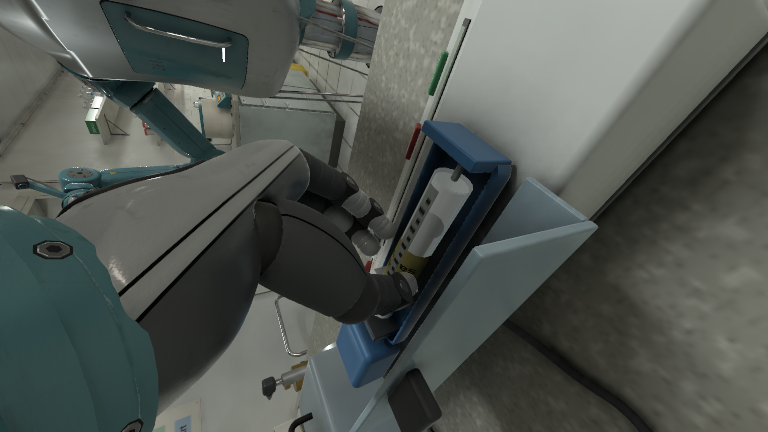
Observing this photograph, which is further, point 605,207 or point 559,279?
point 559,279

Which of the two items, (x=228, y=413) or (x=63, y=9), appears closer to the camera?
(x=63, y=9)

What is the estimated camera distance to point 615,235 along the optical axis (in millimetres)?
166

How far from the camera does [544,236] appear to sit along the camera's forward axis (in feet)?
0.274

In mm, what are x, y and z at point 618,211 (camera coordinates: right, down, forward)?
(138, -3, 164)

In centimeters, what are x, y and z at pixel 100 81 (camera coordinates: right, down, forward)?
(-59.8, -28.4, 58.7)

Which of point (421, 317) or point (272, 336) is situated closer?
point (421, 317)

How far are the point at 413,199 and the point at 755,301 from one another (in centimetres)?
16.5

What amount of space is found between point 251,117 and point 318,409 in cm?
228.5

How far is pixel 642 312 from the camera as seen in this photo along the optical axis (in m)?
0.159

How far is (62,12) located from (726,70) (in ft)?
2.277

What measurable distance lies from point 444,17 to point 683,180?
0.226m

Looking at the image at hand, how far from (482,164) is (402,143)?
230 mm

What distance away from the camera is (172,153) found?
235.3 centimetres

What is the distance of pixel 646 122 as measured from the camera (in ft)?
0.361

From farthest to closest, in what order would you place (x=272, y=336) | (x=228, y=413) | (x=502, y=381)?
(x=272, y=336) → (x=228, y=413) → (x=502, y=381)

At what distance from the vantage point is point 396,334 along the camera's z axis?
9.02 inches

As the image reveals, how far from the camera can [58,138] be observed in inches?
83.55

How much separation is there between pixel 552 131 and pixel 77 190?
846mm

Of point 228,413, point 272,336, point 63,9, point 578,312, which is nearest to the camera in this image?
point 578,312

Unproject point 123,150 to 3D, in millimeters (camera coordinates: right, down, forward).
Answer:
(-2074, -521, 2217)

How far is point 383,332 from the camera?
0.220 metres

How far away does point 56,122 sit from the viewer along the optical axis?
2254 mm
